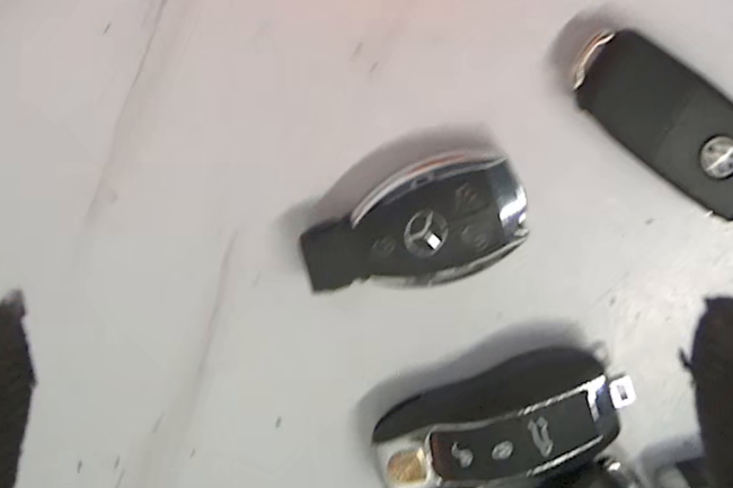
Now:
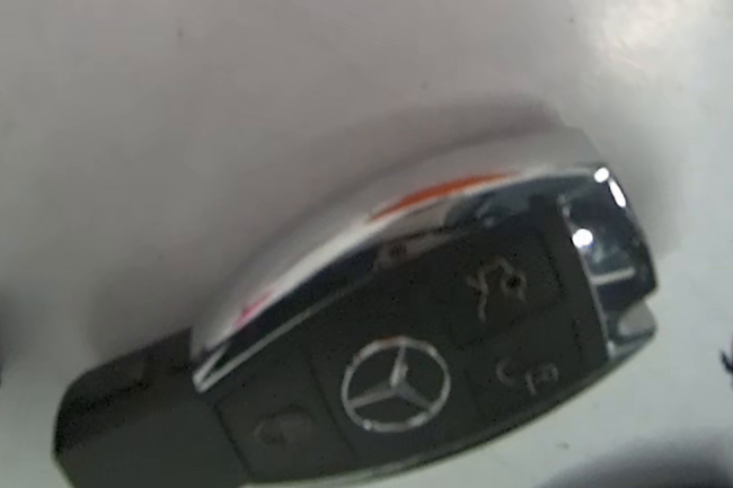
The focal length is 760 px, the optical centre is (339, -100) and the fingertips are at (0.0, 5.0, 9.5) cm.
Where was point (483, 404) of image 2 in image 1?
[457, 249]
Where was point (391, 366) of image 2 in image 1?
[424, 223]
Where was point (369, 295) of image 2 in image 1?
[417, 191]
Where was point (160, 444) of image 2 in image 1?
[337, 246]
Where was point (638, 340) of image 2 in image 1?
[521, 239]
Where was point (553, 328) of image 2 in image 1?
[486, 219]
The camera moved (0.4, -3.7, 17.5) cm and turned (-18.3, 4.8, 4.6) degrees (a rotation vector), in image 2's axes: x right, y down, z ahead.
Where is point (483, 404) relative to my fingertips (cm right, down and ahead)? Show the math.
In image 1: (457, 249)
Lens distortion: small
Corrected for the turn = (457, 249) rotated by (18.3, -4.8, -4.6) degrees = (401, -24)
Parallax in y = -24 - 404 = -428 px
Pixels from centre = -24 - (-100) = 76 px
Depth = (focal length * move down - pixels from centre * move ahead) / parallax = (760 * (-3.7) - 76 * 17.5) / (-428) = (-2812 - 1330) / (-428) = -4142 / (-428) = 9.7 cm
Right of the camera: about 1.8 cm
Down from the camera: about 6.0 cm
Offset = (right, down, depth) - fingertips = (1.8, 6.0, 9.7) - (0.0, 5.0, 9.5) = (1.8, 1.0, 0.2) cm
Is that point where the fingertips would close? yes
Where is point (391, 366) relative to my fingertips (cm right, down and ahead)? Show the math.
In image 1: (424, 223)
Lens distortion: small
Corrected for the turn = (424, 223) rotated by (18.3, -4.8, -4.6) degrees = (370, -43)
Parallax in y = -43 - 366 = -409 px
Pixels from centre = -43 - (-100) = 57 px
Depth = (focal length * move down - pixels from centre * move ahead) / parallax = (760 * (-3.7) - 57 * 17.5) / (-409) = (-2812 - 997.5) / (-409) = -3809.5 / (-409) = 9.3 cm
Right of the camera: about 0.6 cm
Down from the camera: about 5.4 cm
Offset = (right, down, depth) - fingertips = (0.6, 5.4, 9.3) - (0.0, 5.0, 9.5) = (0.6, 0.4, -0.2) cm
Is that point where the fingertips would close? yes
